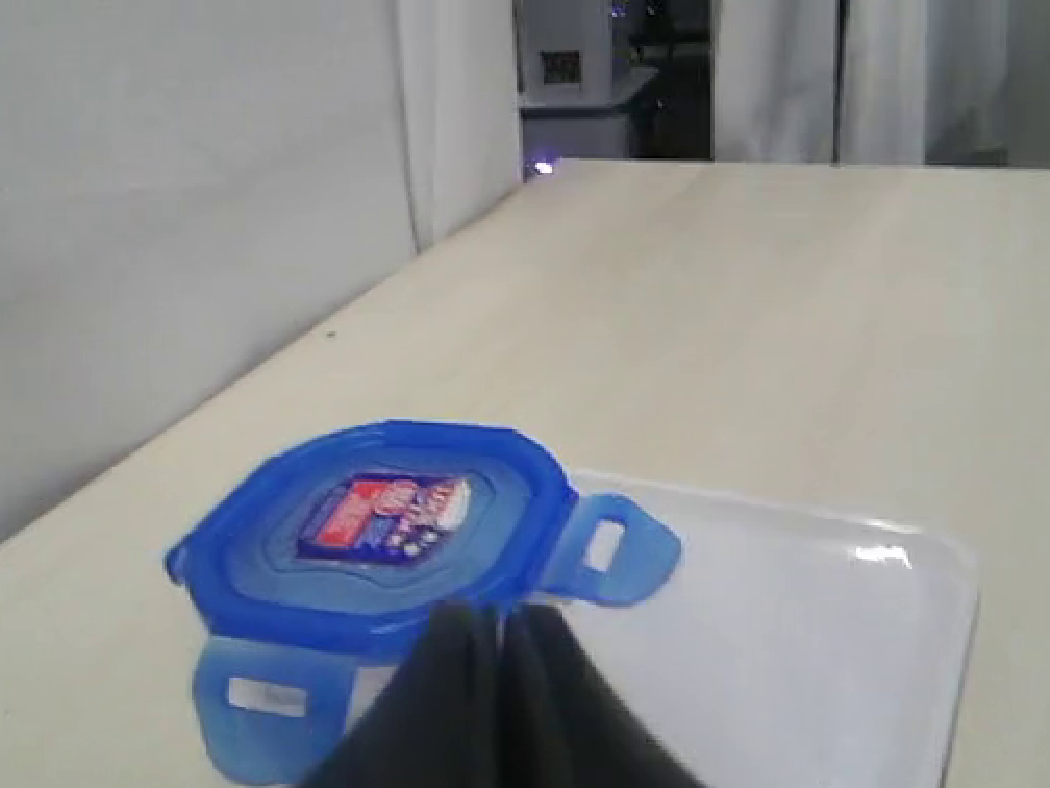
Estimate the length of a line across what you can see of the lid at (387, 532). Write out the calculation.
Actual size ~ 8.6 cm
Edge pixels: (201, 611), (556, 461)
Size in the image = sqrt((556 - 201)**2 + (611 - 461)**2) = 385 px
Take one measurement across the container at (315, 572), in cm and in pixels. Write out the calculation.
Actual size ~ 8.9 cm
Edge pixels: (198, 665), (564, 474)
Size in the image = sqrt((564 - 198)**2 + (665 - 474)**2) = 413 px
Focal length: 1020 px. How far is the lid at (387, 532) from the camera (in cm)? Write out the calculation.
Depth = focal length * actual size / size in the image = 1020 * 8.6 / 385 = 22.8 cm
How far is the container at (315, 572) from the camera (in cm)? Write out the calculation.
Depth = focal length * actual size / size in the image = 1020 * 8.9 / 413 = 22.0 cm
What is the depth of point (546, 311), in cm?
74.4
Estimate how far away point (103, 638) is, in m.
0.483
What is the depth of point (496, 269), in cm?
82.7
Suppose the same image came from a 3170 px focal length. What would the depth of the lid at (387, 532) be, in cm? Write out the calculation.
Depth = focal length * actual size / size in the image = 3170 * 8.6 / 385 = 70.8 cm
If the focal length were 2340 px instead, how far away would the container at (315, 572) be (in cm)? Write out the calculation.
Depth = focal length * actual size / size in the image = 2340 * 8.9 / 413 = 50.4 cm
